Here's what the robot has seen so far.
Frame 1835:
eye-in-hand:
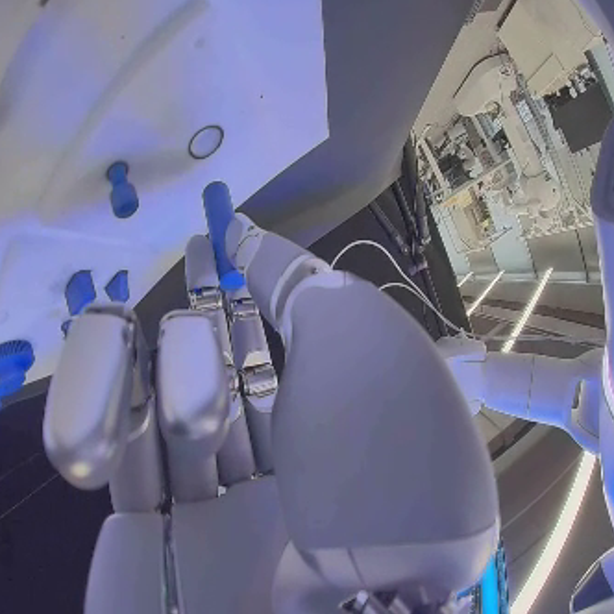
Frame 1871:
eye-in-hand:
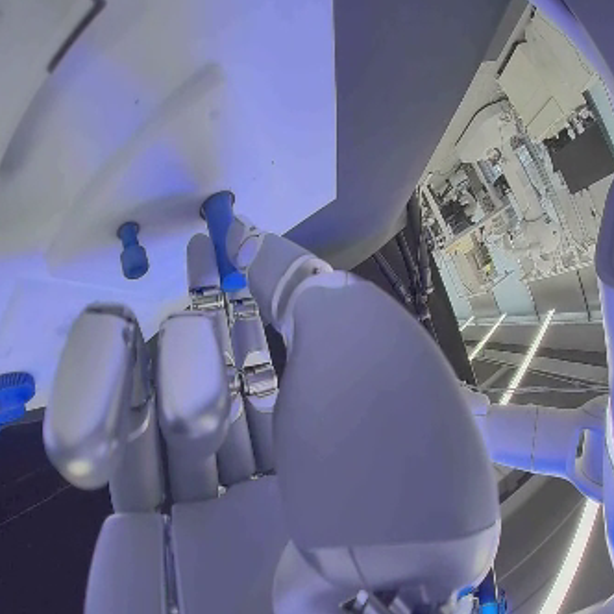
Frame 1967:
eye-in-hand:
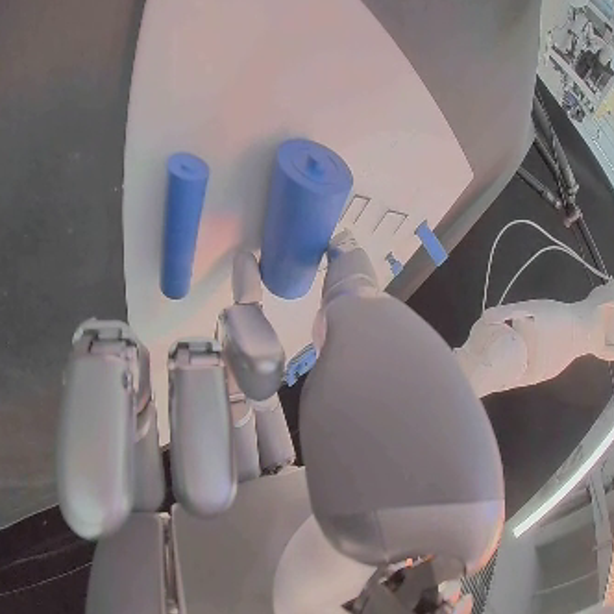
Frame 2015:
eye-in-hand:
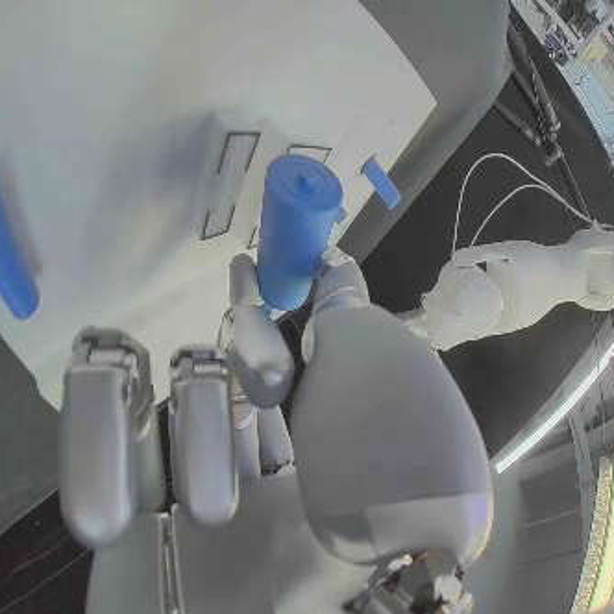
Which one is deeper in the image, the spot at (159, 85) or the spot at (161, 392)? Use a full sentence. As for the spot at (161, 392) and the spot at (159, 85), the farther away is the spot at (161, 392).
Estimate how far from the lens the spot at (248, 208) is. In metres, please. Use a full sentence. In camera coordinates, the spot at (248, 208) has a depth of 0.137 m.
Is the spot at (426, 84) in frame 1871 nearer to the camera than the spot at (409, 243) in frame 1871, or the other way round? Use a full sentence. The nearer to the camera, of the spot at (409, 243) in frame 1871 and the spot at (426, 84) in frame 1871, is the spot at (426, 84) in frame 1871.
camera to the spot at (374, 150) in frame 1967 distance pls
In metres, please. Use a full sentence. The spot at (374, 150) in frame 1967 sits 0.135 m from the camera.
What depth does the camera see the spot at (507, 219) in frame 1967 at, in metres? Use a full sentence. The camera is separated from the spot at (507, 219) in frame 1967 by 0.568 m.
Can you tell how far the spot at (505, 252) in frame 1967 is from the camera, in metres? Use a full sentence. The camera is separated from the spot at (505, 252) in frame 1967 by 0.584 m.
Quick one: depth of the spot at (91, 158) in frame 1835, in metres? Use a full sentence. The estimated depth of the spot at (91, 158) in frame 1835 from the camera is 0.078 m.
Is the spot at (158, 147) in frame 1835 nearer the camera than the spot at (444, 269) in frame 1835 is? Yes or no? Yes.
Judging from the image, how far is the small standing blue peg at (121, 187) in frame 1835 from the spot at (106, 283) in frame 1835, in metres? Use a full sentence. The small standing blue peg at (121, 187) in frame 1835 and the spot at (106, 283) in frame 1835 are 0.105 m apart.
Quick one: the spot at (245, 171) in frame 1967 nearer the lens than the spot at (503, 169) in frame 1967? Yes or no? Yes.
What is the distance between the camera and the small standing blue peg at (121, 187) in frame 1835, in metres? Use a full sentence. The small standing blue peg at (121, 187) in frame 1835 has a depth from the camera of 0.090 m.
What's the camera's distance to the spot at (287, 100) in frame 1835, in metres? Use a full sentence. The depth of the spot at (287, 100) in frame 1835 is 0.141 m.
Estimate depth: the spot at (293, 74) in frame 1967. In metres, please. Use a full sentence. The spot at (293, 74) in frame 1967 sits 0.077 m from the camera.
